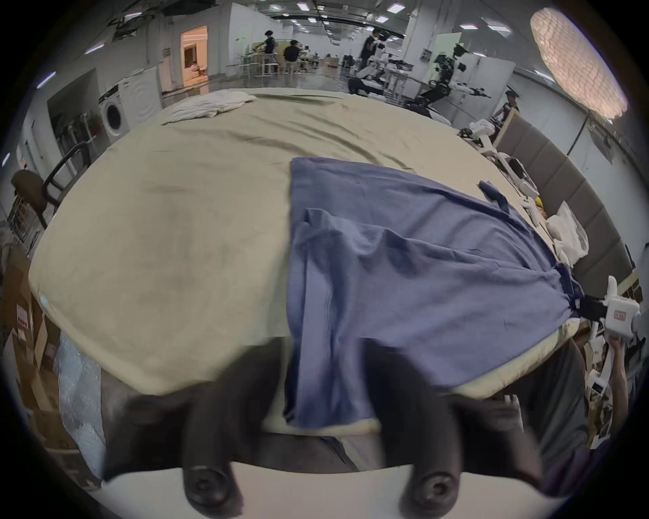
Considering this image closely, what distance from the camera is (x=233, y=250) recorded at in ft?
0.573

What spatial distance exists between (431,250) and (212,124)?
1.735ft

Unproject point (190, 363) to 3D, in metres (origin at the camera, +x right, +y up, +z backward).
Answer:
(-0.108, -0.083, -0.115)

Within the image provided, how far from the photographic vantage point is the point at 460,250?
0.708 ft

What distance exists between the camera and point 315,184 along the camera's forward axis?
23.9 centimetres

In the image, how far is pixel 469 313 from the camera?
0.561 ft

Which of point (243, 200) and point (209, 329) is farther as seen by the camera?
point (243, 200)

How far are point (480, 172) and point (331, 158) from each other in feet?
1.789

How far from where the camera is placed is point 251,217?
200mm

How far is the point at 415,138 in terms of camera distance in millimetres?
442

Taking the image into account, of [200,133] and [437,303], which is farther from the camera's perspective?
[200,133]

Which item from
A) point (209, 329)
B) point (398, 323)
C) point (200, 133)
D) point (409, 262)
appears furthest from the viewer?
point (200, 133)

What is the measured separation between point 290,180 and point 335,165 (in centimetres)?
7.8

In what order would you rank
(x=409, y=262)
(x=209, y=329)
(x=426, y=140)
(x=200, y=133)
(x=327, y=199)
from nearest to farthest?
(x=209, y=329), (x=409, y=262), (x=327, y=199), (x=200, y=133), (x=426, y=140)

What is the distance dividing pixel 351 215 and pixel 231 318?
167mm

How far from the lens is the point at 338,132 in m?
0.353

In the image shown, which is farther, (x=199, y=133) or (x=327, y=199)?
(x=199, y=133)

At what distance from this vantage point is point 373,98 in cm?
244.7

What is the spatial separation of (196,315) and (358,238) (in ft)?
0.556

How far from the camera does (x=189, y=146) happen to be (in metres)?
0.277

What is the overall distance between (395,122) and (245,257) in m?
0.646

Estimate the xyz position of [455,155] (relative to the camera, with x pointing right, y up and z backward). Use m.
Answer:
(0.412, 0.331, -0.456)

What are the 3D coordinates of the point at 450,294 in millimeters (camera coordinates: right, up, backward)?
(139, -38, -181)
